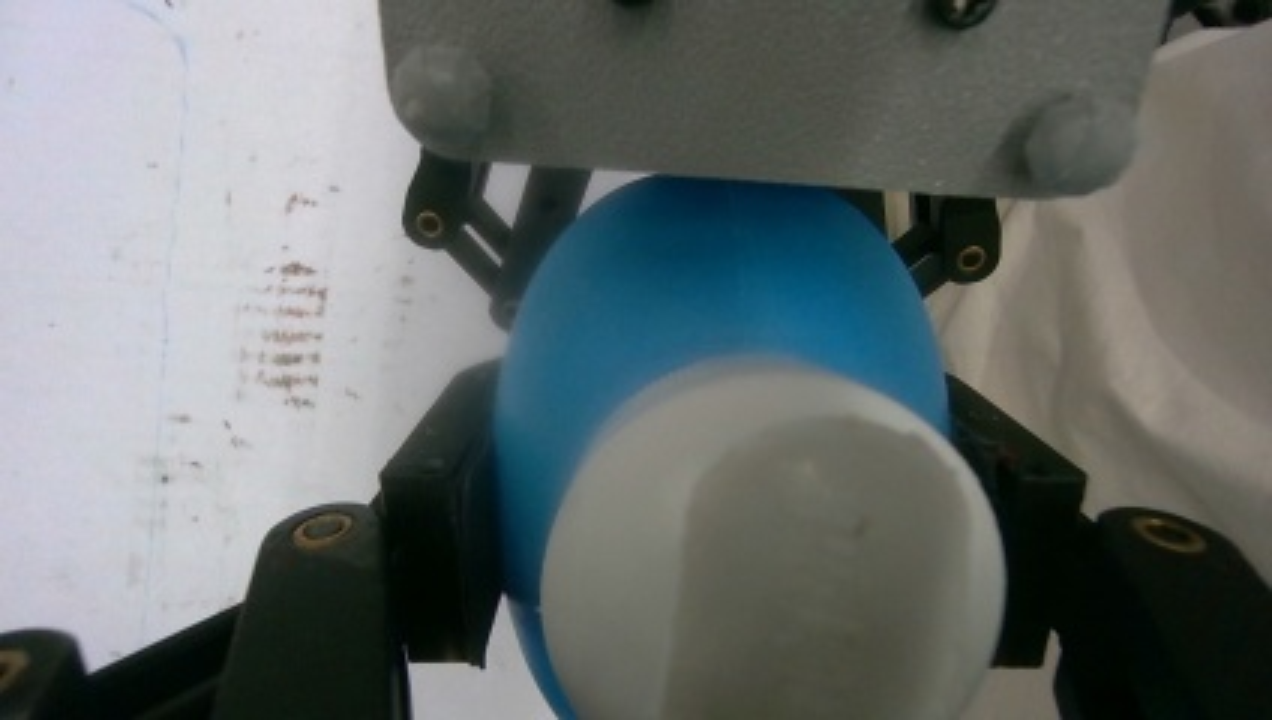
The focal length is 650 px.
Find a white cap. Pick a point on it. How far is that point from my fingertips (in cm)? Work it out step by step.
Where the fingertips would meet: pixel (694, 398), depth: about 11.2 cm
White cap: pixel (775, 562), depth: about 5.6 cm
Forward = object depth - fingertip depth = 5.6 - 11.2 = -5.6 cm
Right of the fingertips: about 0.2 cm
Down from the fingertips: about 1.1 cm
Total distance = sqrt(forward^2 + right^2 + down^2) = sqrt((-5.6)^2 + 0.2^2 + 1.1^2) = 5.7 cm
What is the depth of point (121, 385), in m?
0.322
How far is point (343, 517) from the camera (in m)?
0.074
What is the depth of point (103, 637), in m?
0.329
